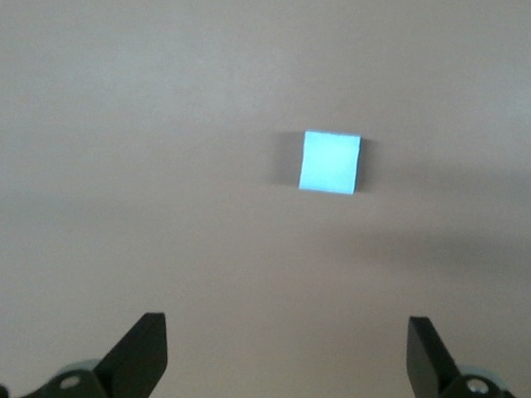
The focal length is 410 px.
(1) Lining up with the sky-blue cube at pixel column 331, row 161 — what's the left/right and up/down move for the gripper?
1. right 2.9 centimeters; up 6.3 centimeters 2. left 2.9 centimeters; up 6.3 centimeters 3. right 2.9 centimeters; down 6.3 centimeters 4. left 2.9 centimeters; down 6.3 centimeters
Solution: 1
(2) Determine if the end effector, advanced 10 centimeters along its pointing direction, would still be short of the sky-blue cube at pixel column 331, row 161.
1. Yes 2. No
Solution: 1
